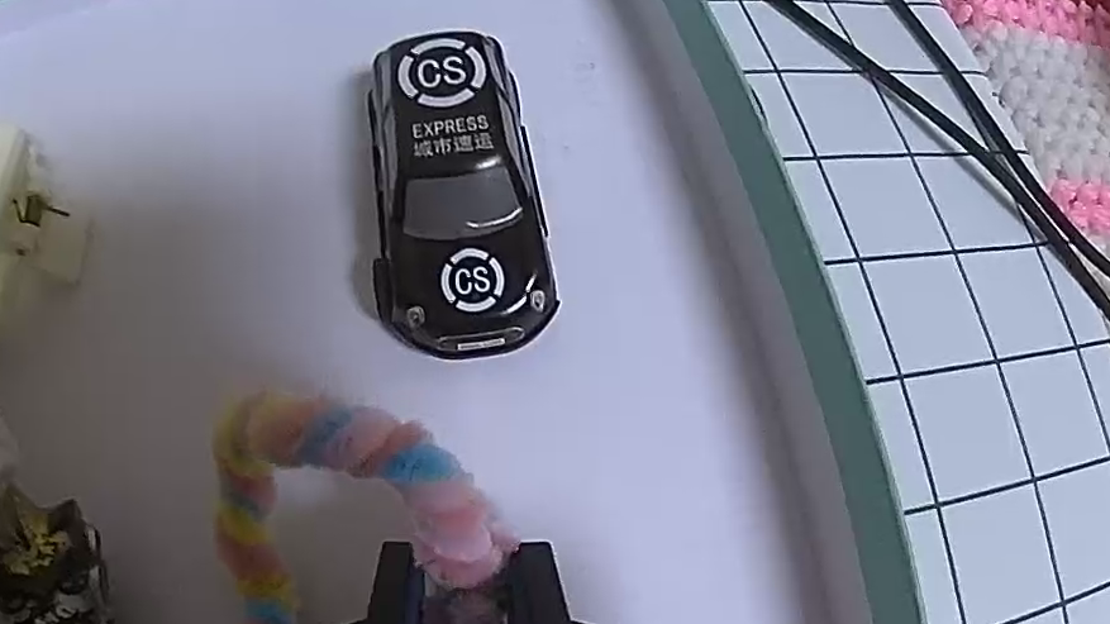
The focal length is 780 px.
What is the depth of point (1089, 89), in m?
0.19
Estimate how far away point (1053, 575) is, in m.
0.13
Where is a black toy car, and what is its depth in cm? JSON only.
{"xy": [462, 271], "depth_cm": 14.2}
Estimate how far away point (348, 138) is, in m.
0.18
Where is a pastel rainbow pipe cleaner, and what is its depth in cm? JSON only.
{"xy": [462, 544], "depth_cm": 11.4}
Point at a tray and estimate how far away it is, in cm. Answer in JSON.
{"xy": [181, 53], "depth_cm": 19.6}
